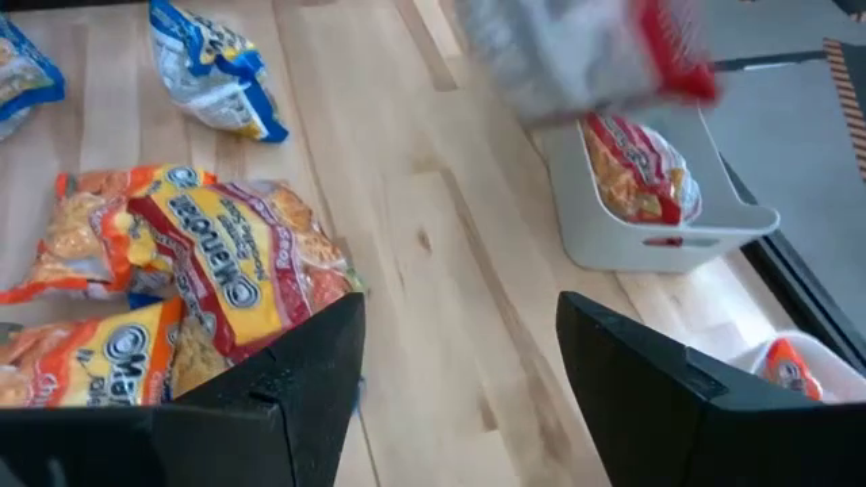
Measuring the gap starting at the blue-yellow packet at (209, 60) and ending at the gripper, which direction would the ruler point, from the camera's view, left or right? right
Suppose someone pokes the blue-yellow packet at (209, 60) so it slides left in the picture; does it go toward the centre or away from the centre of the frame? away from the centre
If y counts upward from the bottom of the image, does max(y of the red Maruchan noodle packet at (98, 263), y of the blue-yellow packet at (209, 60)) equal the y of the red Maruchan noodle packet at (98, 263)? no
